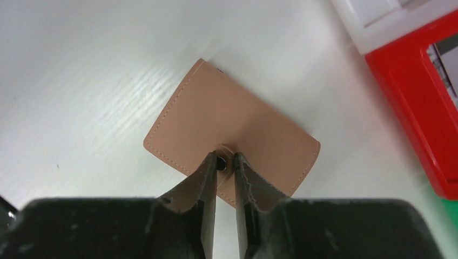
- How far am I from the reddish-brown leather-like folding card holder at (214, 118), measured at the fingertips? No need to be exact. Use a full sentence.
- The fingertips are 0.03 m from the reddish-brown leather-like folding card holder.
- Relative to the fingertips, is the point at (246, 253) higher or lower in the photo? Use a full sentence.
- In the photo, the point at (246, 253) appears lower than the fingertips.
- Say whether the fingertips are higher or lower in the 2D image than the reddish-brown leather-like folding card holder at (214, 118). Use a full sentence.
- In the 2D image, the fingertips appear lower than the reddish-brown leather-like folding card holder at (214, 118).
